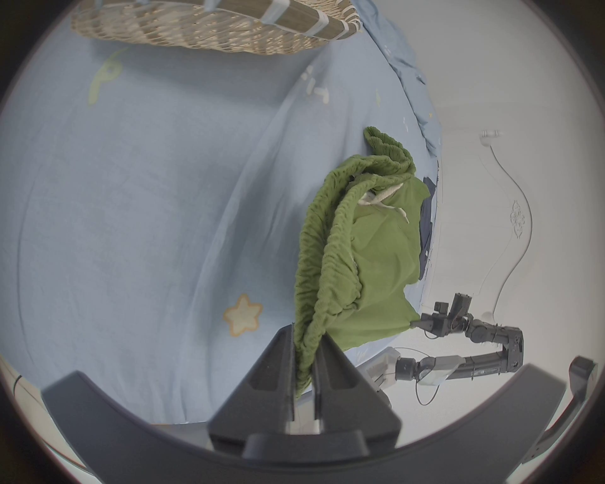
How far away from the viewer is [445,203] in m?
0.84

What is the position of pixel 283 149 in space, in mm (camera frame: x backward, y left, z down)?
(-132, 16, -82)

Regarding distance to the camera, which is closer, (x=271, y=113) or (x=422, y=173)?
(x=271, y=113)

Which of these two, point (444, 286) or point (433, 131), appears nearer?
point (433, 131)

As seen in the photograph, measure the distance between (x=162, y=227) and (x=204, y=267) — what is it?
3.8 cm

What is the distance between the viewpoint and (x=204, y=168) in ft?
0.31

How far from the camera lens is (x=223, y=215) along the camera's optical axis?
10.7 cm

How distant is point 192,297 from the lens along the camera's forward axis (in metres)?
0.10

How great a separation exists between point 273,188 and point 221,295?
0.09 meters

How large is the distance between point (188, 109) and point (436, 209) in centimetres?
121.9

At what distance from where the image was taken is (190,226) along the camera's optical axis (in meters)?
0.09

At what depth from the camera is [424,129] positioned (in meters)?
0.55

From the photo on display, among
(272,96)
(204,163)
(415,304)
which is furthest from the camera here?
(415,304)

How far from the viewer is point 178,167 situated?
0.273ft

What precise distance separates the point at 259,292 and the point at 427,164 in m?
0.90

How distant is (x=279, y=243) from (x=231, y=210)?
0.05 meters

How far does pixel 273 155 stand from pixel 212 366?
0.18m

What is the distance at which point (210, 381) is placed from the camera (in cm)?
10.3

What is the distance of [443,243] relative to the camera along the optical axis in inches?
31.94

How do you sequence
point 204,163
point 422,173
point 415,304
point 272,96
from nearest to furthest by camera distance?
1. point 204,163
2. point 272,96
3. point 422,173
4. point 415,304

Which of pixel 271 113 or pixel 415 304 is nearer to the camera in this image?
pixel 271 113

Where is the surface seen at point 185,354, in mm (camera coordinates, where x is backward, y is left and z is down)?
(-90, 87, 83)

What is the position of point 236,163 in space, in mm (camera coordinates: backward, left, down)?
(-108, 48, -58)
